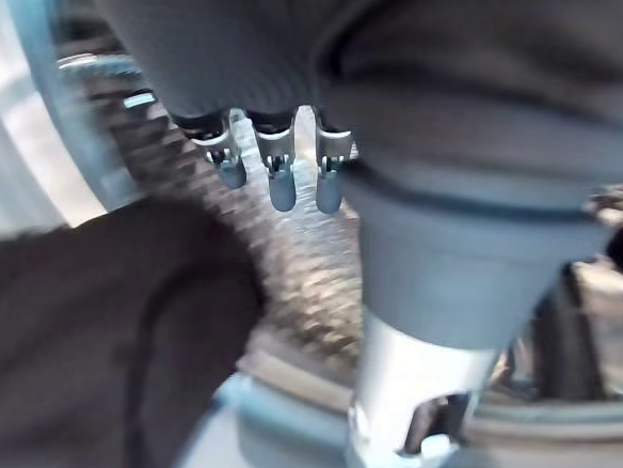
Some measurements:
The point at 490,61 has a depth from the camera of 4.0 cm.
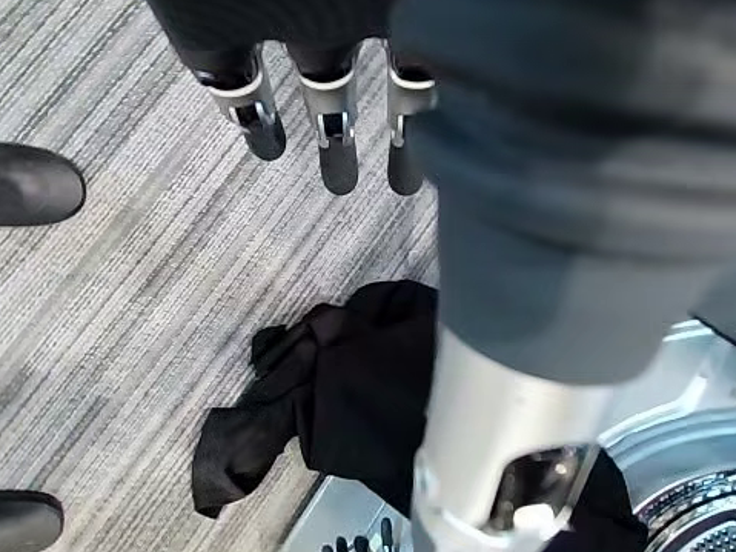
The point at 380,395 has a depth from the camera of 51.6 cm.
